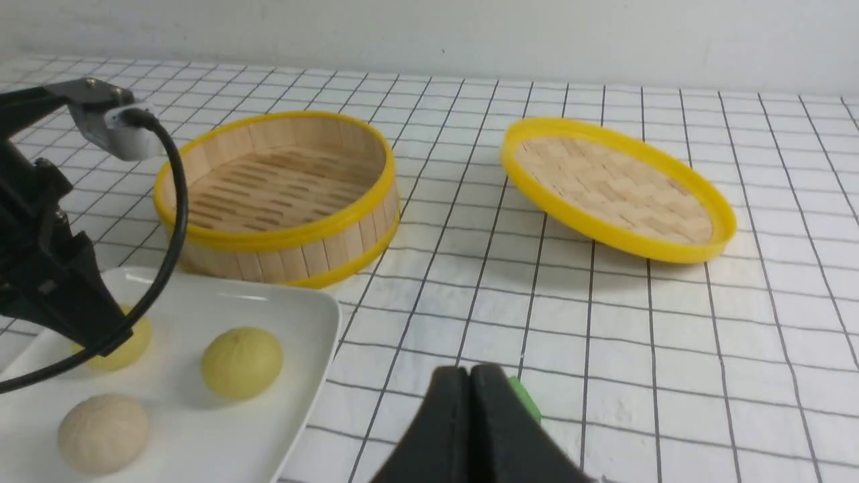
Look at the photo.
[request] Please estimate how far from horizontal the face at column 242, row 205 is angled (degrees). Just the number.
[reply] 11
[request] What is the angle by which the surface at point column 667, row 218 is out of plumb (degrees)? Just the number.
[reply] 74
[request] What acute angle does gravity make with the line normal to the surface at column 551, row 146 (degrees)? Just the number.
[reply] 34
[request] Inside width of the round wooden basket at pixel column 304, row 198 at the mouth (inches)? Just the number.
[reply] 8.1
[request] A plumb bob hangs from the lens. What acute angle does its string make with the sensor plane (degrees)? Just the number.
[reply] 38
